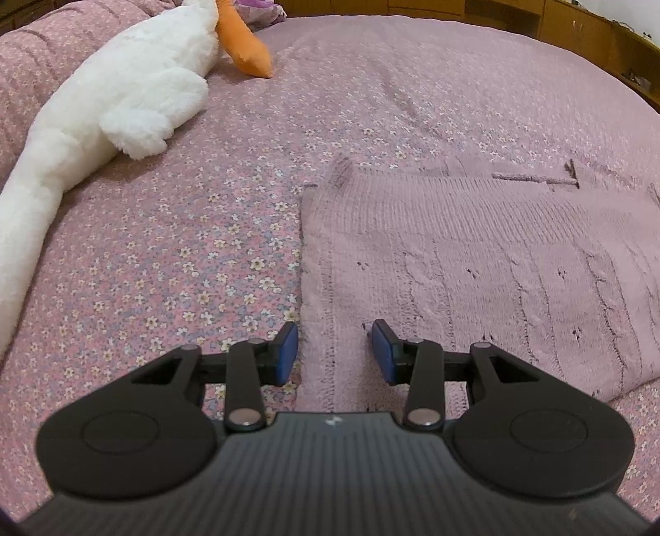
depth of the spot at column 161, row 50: 0.34 metres
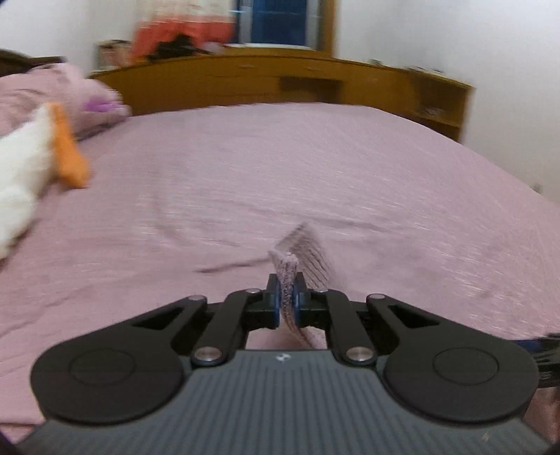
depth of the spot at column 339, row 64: 2.13 metres
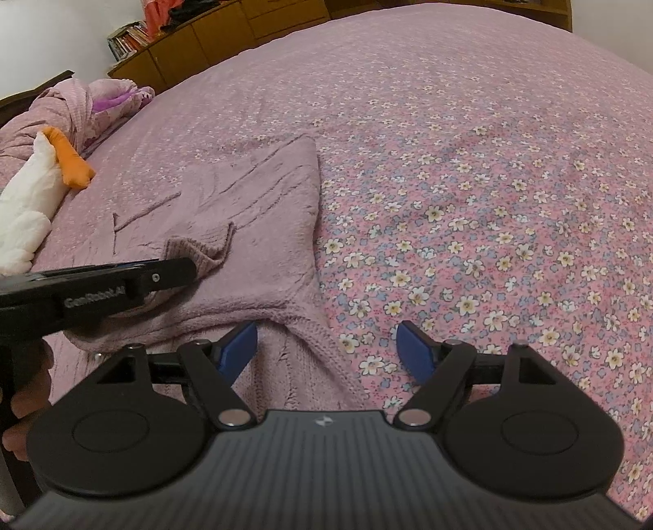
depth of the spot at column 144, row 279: 0.13 metres
